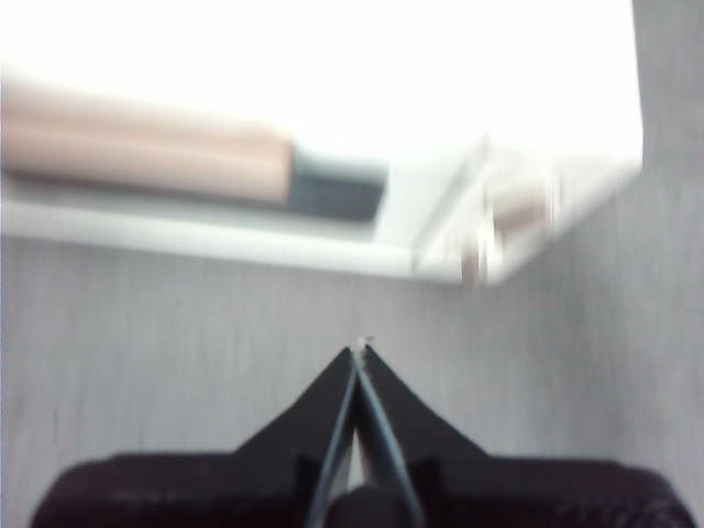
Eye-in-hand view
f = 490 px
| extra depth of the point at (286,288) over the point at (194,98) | 188 mm. |
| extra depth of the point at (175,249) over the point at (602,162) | 165 mm. |
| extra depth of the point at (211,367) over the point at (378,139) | 144 mm. |
